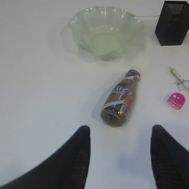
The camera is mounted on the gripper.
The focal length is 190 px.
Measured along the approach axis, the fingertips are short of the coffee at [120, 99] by 27 centimetres.
